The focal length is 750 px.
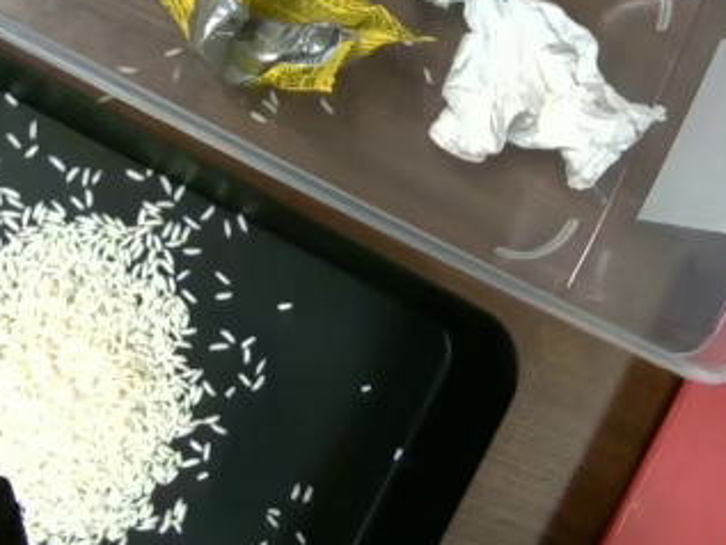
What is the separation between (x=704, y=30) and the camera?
0.30m

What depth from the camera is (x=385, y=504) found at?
295 millimetres

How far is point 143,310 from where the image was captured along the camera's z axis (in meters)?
0.27

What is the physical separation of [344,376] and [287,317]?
3.3 cm

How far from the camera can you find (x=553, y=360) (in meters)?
0.31

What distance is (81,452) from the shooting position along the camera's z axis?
0.874 feet

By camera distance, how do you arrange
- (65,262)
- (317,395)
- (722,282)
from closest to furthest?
1. (722,282)
2. (65,262)
3. (317,395)

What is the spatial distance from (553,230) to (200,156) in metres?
0.14

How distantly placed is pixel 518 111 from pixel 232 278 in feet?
0.40

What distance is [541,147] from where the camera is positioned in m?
0.28

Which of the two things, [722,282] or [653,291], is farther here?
[653,291]

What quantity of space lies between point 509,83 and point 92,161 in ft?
0.49

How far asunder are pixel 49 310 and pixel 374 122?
13.3 centimetres

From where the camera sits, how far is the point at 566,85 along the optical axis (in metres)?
0.27

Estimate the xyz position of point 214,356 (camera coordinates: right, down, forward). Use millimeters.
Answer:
(-54, 30, 274)

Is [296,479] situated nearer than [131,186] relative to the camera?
No

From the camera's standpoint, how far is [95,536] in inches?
10.69

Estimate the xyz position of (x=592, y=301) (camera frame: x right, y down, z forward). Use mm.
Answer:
(95, 12, 305)

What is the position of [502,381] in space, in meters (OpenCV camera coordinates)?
(0.050, 0.039, 0.266)

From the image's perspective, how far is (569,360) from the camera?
31.6 cm

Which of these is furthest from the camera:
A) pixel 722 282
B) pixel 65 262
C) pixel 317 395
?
pixel 317 395

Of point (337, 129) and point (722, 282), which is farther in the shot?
point (337, 129)

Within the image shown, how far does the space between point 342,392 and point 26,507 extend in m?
0.12
